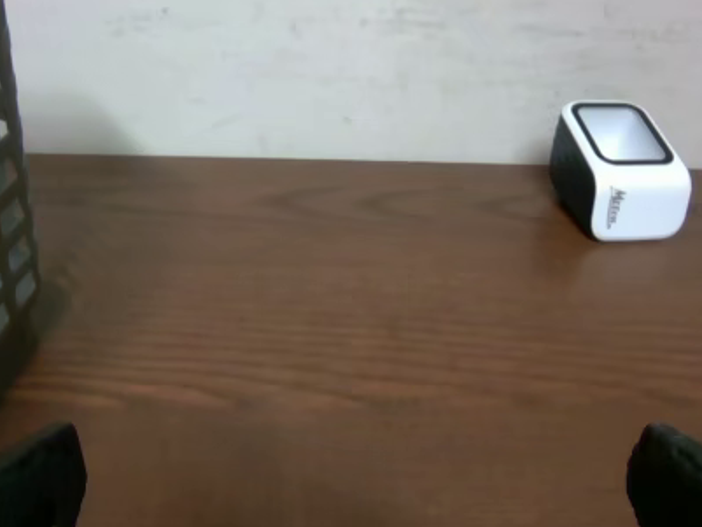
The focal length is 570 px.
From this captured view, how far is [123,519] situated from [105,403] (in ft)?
0.251

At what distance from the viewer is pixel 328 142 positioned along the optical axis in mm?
610

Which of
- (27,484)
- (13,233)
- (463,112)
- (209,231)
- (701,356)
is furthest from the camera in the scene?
(463,112)

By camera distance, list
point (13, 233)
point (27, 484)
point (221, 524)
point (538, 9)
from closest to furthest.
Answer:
1. point (27, 484)
2. point (221, 524)
3. point (13, 233)
4. point (538, 9)

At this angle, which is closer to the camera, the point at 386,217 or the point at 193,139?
the point at 386,217

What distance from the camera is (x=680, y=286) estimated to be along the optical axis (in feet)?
1.432

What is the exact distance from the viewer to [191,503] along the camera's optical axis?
0.272 metres

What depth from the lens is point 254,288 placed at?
41.7 cm

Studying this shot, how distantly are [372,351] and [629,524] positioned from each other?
168 mm

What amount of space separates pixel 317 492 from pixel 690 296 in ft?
1.057

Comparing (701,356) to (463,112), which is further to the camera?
(463,112)

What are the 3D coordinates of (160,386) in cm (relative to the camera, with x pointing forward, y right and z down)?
(33.4, -11.1, 7.2)

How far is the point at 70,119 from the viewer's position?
0.589 meters

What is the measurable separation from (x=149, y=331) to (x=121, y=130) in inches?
12.19

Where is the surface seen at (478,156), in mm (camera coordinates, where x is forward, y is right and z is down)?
(623, 141, -118)

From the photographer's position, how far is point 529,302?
16.33 inches

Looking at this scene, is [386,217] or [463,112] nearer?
[386,217]

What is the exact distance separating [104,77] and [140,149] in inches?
3.13

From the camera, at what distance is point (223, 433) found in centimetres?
30.7

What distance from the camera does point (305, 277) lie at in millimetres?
432

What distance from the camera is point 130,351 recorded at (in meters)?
0.358

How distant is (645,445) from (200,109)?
56.7 centimetres

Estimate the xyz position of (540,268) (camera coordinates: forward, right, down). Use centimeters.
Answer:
(45.1, 15.1, 0.4)
